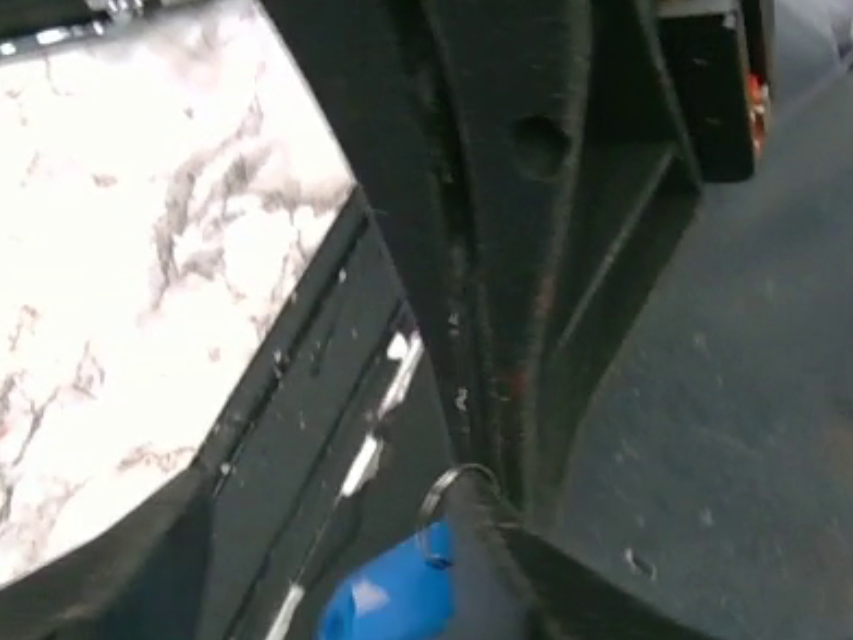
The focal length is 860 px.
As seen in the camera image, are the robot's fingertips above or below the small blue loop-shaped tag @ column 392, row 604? above
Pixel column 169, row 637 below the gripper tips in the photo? yes
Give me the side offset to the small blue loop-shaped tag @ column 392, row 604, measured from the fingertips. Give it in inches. right by 0.4 inches
